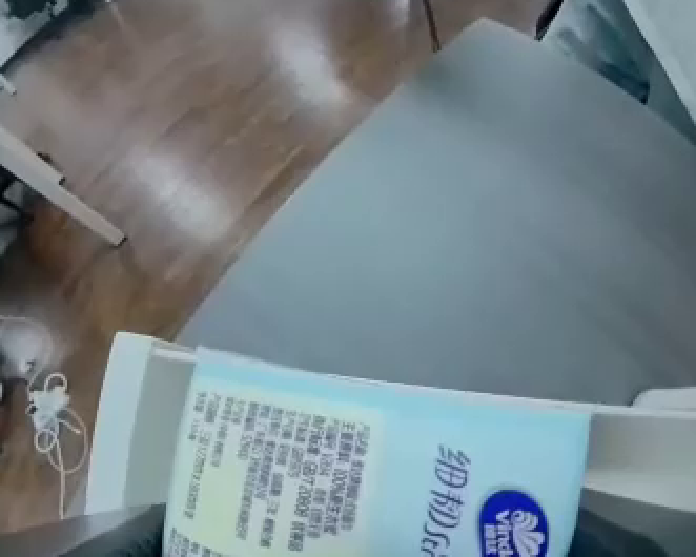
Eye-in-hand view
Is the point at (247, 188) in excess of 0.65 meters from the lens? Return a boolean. true
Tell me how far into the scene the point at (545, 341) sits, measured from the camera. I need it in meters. 0.149 meters
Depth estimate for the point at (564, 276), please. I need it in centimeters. 16.3 centimeters
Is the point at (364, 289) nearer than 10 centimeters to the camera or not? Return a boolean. false
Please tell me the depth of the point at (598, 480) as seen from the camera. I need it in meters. 0.114 meters
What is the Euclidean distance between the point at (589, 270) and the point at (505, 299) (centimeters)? 6.1 centimeters
